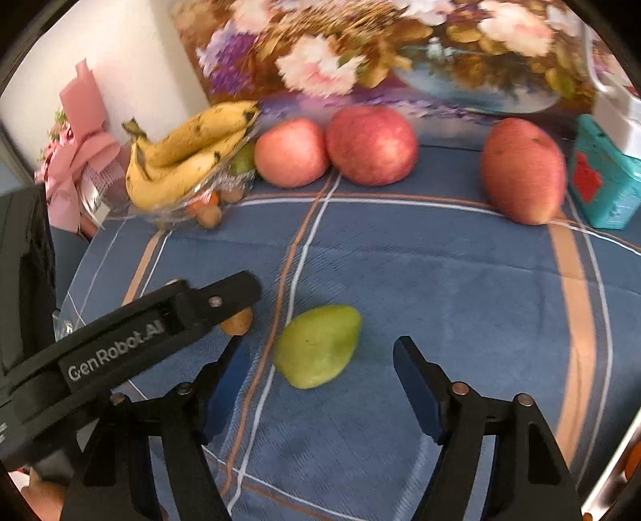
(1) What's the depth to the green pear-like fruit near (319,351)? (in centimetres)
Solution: about 11.8 cm
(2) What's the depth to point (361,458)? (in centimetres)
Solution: about 10.8 cm
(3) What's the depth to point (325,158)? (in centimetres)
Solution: about 20.4 cm
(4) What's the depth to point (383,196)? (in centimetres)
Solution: about 18.8 cm
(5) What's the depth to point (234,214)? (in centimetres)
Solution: about 23.7 cm
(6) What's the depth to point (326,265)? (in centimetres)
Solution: about 17.1 cm
